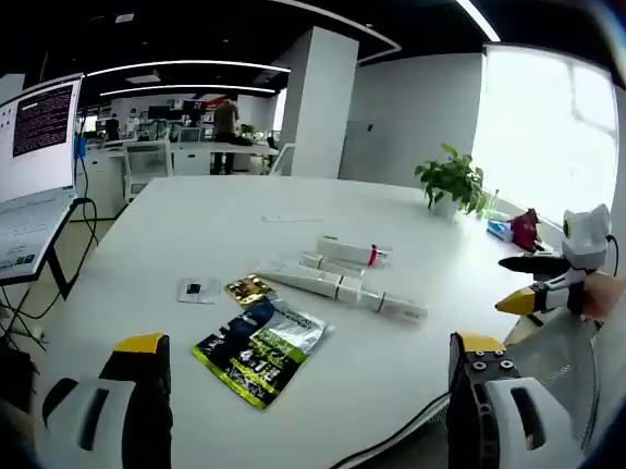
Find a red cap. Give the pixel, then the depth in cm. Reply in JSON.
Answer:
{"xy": [372, 256], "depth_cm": 48.0}

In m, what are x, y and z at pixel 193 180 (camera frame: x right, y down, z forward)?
(-0.558, -0.253, 0.951)

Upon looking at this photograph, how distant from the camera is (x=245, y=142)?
114.89 inches

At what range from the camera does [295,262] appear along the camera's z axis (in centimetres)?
45.8

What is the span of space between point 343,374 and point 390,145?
337.4 cm

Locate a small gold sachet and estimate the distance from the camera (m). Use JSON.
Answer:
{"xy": [249, 288], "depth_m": 0.363}

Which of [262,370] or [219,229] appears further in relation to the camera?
[219,229]

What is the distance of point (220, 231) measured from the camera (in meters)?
0.532

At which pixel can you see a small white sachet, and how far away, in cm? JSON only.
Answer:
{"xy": [195, 289], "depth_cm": 33.1}

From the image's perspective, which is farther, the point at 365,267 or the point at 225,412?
the point at 365,267

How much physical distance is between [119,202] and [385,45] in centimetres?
415.9

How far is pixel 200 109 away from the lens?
3950 millimetres

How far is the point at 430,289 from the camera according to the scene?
42.8 centimetres

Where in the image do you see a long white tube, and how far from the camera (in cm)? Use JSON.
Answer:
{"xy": [308, 280], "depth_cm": 37.9}

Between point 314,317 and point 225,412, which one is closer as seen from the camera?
point 225,412

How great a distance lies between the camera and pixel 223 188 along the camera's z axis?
2.847 feet

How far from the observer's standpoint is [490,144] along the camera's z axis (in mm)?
1849

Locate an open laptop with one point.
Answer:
[23,157]

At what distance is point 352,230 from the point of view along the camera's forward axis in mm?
663

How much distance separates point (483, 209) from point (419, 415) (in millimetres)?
1561

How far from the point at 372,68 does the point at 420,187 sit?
231.4 centimetres

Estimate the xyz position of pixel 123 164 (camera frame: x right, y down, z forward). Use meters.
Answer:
(-1.923, -0.704, 1.671)

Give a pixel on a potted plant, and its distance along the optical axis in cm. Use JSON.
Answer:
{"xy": [453, 179], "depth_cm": 91.6}
